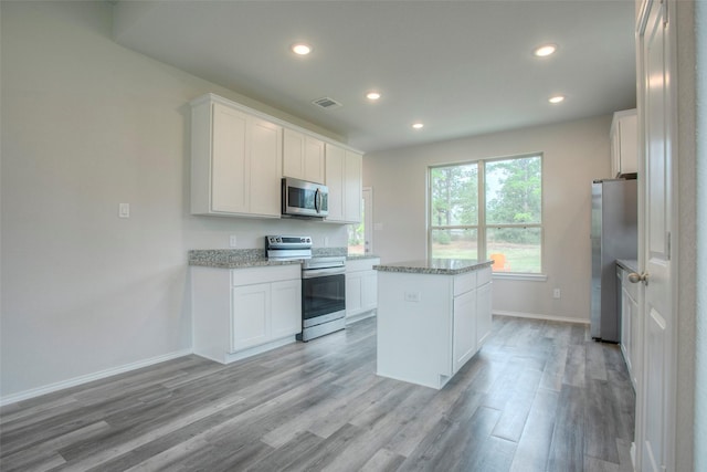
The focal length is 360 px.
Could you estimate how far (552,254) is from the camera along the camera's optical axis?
15.8 feet

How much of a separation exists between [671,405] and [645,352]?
52cm

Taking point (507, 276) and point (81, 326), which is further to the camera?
point (507, 276)

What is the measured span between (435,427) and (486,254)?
372cm

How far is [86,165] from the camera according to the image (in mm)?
2688

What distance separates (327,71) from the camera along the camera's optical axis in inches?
130

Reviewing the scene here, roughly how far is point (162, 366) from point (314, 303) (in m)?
1.50

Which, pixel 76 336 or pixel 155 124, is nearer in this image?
pixel 76 336

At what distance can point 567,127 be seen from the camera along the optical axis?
4699mm

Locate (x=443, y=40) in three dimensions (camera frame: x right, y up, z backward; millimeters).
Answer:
(694, 1507, -2758)

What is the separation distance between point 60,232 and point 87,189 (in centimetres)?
37

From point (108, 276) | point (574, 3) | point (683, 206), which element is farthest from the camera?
point (108, 276)

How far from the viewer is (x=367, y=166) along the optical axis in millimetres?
6438

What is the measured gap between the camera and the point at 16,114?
236 cm

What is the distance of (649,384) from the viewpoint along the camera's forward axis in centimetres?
142

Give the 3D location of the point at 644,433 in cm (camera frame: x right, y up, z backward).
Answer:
(120, -82, -148)

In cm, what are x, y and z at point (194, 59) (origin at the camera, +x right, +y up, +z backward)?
(-137, 153, -309)

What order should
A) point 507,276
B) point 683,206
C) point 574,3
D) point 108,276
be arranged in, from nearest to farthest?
point 683,206 < point 574,3 < point 108,276 < point 507,276

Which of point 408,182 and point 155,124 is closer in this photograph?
point 155,124

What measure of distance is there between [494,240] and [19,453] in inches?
206

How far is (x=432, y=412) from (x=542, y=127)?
4231mm

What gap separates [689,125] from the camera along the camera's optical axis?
892mm

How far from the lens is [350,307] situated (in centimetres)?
445
